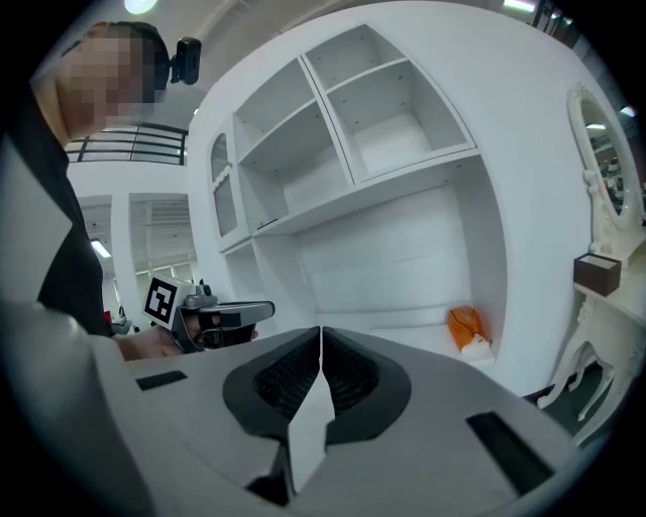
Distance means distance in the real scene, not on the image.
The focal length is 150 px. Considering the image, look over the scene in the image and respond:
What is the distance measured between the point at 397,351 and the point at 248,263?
0.84 meters

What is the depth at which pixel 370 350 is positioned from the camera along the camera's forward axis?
0.223 ft

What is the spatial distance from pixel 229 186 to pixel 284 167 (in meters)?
0.27

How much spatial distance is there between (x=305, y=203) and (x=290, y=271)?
1.044 ft

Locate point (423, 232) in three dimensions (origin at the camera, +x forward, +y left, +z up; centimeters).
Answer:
(47.9, -34.9, 8.3)

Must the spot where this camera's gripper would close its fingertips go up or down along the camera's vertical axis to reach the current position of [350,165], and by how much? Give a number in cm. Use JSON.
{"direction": "up", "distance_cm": 26.9}

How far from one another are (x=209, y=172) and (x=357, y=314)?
102.4 cm

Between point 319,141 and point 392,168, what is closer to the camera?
point 392,168

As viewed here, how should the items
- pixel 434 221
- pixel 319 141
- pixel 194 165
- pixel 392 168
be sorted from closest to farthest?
pixel 392 168 < pixel 434 221 < pixel 319 141 < pixel 194 165

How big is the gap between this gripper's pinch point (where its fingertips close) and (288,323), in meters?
0.55

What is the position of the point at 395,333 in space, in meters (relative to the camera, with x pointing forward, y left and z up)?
(0.513, -0.269, -0.294)

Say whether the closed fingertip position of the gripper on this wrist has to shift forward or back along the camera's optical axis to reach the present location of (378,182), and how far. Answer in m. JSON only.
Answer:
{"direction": "forward", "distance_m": 0.200}

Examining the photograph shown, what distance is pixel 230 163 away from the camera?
1.704 feet

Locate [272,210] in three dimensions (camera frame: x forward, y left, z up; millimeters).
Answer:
(643, 231, 204)

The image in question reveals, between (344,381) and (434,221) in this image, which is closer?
(344,381)

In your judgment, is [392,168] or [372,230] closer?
[392,168]

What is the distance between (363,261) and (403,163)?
394 millimetres

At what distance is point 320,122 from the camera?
0.43 m

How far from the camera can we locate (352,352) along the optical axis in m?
0.07

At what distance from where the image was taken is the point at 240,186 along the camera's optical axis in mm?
516

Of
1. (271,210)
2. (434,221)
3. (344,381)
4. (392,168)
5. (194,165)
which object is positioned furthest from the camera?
(194,165)

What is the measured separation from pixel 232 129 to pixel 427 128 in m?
0.77

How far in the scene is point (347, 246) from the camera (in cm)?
62.7

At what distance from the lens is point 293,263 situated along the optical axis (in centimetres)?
69.5

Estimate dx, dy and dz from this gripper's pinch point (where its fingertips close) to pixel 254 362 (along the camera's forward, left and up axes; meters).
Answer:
(-0.051, 0.023, 0.007)

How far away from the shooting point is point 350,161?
324mm

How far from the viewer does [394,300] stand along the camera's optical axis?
1.841 feet
